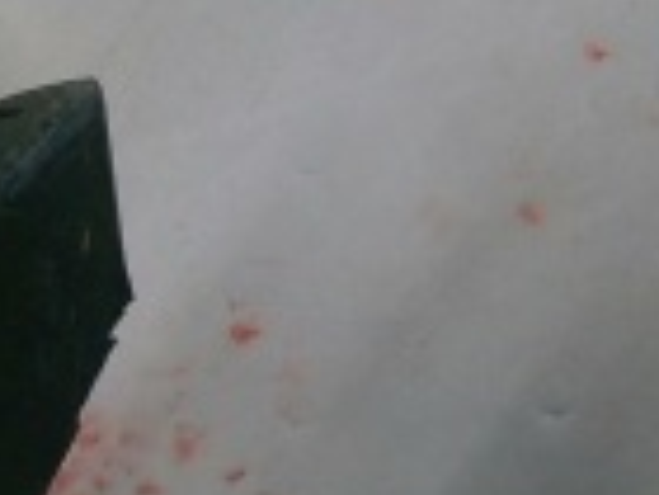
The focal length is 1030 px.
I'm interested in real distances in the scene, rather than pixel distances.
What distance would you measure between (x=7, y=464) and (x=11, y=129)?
0.032m

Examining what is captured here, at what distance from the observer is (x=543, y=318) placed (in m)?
0.142

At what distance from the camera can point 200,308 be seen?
160 mm

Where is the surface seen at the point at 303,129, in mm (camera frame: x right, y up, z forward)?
(-4, 19, 168)

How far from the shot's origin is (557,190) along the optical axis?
150mm

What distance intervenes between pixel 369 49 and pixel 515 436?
0.230ft

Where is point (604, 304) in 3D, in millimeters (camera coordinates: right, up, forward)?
(39, -8, 140)

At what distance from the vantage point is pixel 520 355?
0.463 feet

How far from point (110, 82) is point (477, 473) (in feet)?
0.318

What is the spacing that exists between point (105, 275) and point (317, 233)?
0.054 meters

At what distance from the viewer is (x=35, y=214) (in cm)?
9.3

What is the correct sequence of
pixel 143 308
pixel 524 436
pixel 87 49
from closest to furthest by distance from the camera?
pixel 524 436 → pixel 143 308 → pixel 87 49

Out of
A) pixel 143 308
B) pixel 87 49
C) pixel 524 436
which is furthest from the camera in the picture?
pixel 87 49

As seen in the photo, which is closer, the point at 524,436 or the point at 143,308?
the point at 524,436

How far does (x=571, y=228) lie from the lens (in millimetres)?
146

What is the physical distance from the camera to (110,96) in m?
0.184

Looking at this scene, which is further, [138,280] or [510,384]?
[138,280]

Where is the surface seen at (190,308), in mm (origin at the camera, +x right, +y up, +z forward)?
(-21, -9, 160)

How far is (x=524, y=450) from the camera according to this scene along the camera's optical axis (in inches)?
5.34

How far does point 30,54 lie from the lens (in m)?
0.194
